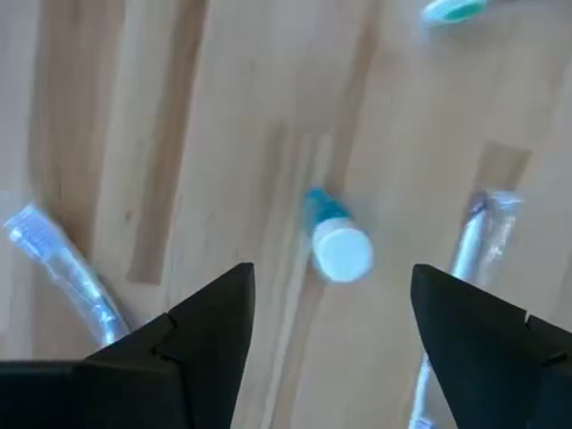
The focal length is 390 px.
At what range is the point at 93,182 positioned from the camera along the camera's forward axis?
232 millimetres

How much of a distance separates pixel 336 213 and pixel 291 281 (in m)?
0.08

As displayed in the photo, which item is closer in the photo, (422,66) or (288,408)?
(422,66)

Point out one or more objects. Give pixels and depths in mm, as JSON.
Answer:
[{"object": "white cap", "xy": [341, 243], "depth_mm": 154}]

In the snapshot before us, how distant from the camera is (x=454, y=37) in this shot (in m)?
0.23

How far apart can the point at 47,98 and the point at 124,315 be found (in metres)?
0.14

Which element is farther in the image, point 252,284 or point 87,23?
point 87,23

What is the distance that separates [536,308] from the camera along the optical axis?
0.26 m

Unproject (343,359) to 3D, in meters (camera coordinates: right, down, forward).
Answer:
(0.039, 0.098, 0.258)

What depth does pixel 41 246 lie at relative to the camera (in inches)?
9.00

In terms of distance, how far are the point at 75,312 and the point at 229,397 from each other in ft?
0.66

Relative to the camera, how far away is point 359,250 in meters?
0.15

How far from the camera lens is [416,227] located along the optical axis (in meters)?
0.25

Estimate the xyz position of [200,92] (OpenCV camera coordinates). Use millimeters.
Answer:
(-49, -71, 227)

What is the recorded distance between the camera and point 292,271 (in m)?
0.25

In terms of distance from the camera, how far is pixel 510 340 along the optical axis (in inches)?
2.47

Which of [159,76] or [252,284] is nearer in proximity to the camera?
[252,284]

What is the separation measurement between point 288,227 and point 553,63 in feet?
0.63
